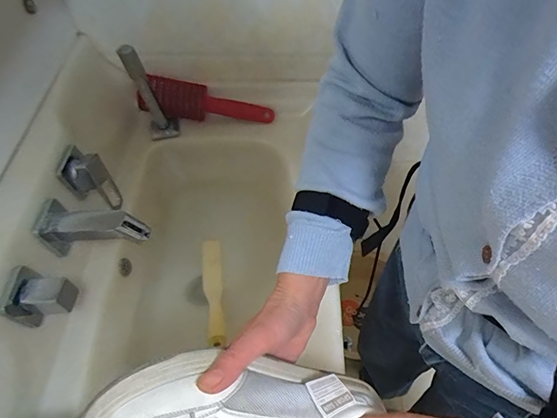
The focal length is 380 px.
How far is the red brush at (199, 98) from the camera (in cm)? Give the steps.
Opposite edges: (154, 94), (275, 117)
Physical size parallel to the image plane ≈ 24.2 cm
Size in pixels = √((275 - 154)² + (117 - 94)²) = 123 px
Distance from the camera = focal length × physical size / size in pixels = 380 × 24.2 / 123 = 74.8 cm
